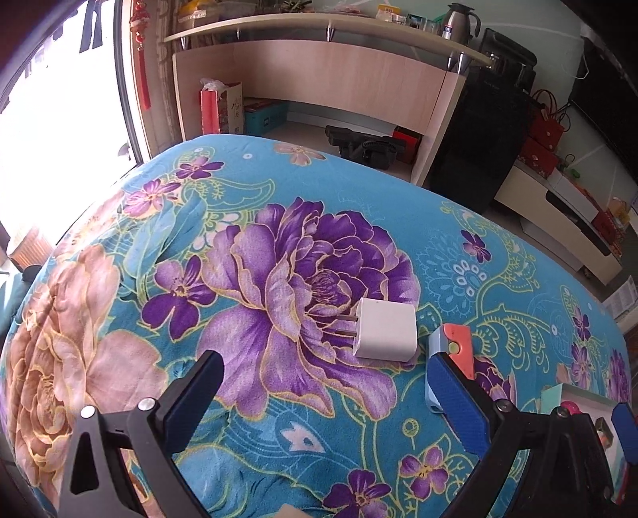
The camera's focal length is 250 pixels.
The image puts the surface at [184, 152] at a depth of 302 mm.
The real-world distance between the surface at [360, 89] and the surface at [190, 271] is approximately 1292 mm.
The vector from the surface at [209, 424] to the surface at [487, 207] has a length of 1375 mm.
Of the surface at [487, 207] and the surface at [190, 271], the one with the larger depth is the surface at [487, 207].
The distance of the surface at [186, 386] from the surface at [166, 403] is about 12 mm.
